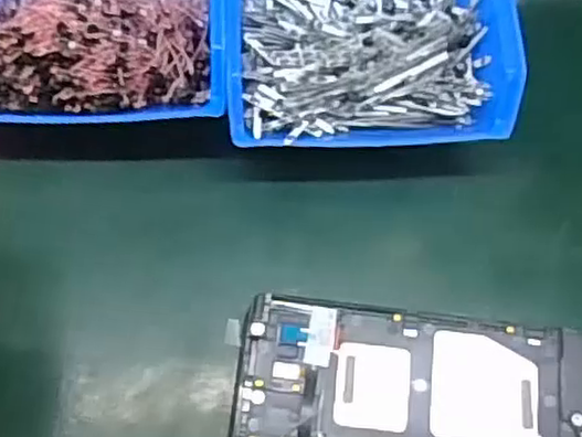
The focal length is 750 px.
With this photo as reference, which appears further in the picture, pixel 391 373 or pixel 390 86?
pixel 390 86

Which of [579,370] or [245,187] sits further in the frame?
[245,187]

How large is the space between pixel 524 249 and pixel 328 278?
9.3 cm

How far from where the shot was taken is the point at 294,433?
0.950 feet

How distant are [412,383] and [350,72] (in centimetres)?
14.0

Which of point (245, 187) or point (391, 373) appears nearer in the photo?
point (391, 373)

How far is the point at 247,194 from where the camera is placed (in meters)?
0.35

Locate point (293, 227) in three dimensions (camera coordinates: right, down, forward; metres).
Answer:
(0.001, 0.004, 0.348)

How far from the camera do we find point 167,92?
0.33 meters

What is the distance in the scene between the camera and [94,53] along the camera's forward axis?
322 millimetres

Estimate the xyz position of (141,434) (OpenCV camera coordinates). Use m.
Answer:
(-0.063, 0.091, 0.315)

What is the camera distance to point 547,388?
0.30 meters

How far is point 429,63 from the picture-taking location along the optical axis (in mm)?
343

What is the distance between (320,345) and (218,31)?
0.13 meters

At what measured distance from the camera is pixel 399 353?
1.001ft

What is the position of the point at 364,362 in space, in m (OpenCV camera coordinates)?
(0.030, 0.058, 0.303)

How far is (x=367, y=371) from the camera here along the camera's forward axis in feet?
0.99

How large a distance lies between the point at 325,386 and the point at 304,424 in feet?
0.06

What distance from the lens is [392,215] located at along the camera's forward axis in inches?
13.94

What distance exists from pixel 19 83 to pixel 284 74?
114mm

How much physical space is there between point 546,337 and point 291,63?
0.527 ft
